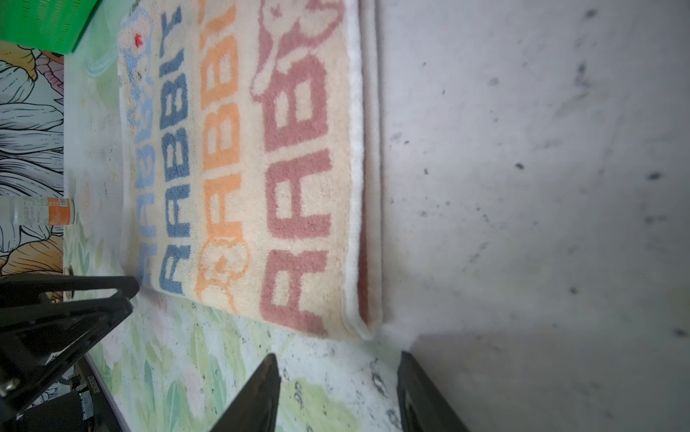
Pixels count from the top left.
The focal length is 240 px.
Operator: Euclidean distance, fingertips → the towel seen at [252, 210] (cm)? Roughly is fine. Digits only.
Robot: 8
